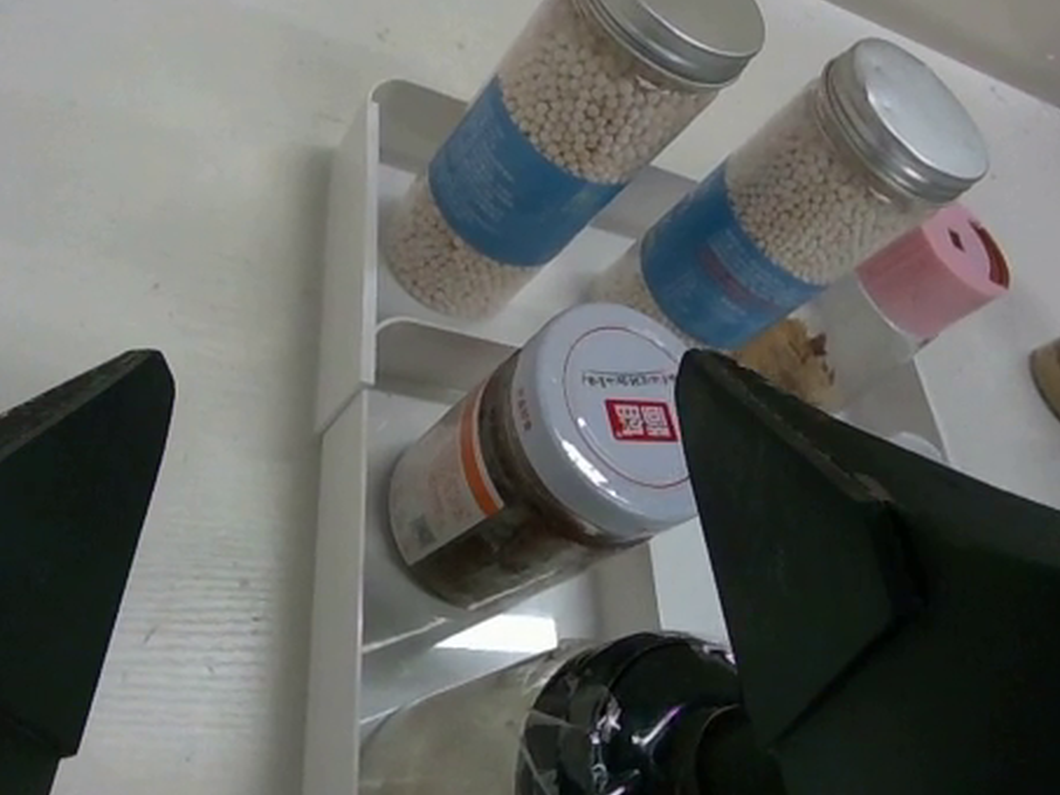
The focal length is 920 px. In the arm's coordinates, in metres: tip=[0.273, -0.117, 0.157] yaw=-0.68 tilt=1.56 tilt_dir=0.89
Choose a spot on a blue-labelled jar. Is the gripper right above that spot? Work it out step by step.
Blue-labelled jar: at (649, 24)
Spot straight below the gripper: (189, 625)
Error right in the image ~ 0.061 m
Error up in the image ~ 0.122 m
Image right, in the arm's axes = (cos(yaw), sin(yaw)) = (cos(-0.68), sin(-0.68)) = (0.778, -0.629)
Image up, in the arm's axes = (-sin(yaw), cos(yaw)) = (0.629, 0.778)
Move = error right * image right + error up * image up = 0.061 * (0.778, -0.629) + 0.122 * (0.629, 0.778) = (0.124, 0.057) m
Goal = tip + move = (0.273, -0.117) + (0.124, 0.057) = (0.397, -0.060) m
Length of the move = sqrt(0.124**2 + 0.057**2) = 0.136 m
Lined up (within 0.02 m)? 0.136 >= 0.02, so no
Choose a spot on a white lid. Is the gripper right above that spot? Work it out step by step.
White lid: at (593, 384)
Spot straight below the gripper: (189, 625)
Error right in the image ~ 0.068 m
Error up in the image ~ 0.040 m
Image right, in the arm's axes = (cos(yaw), sin(yaw)) = (cos(-0.68), sin(-0.68)) = (0.778, -0.629)
Image up, in the arm's axes = (-sin(yaw), cos(yaw)) = (0.629, 0.778)
Move = error right * image right + error up * image up = 0.068 * (0.778, -0.629) + 0.040 * (0.629, 0.778) = (0.078, -0.012) m
Goal = tip + move = (0.273, -0.117) + (0.078, -0.012) = (0.351, -0.129) m
Length of the move = sqrt(0.078**2 + (-0.012)**2) = 0.079 m
Lined up (within 0.02 m)? 0.079 >= 0.02, so no
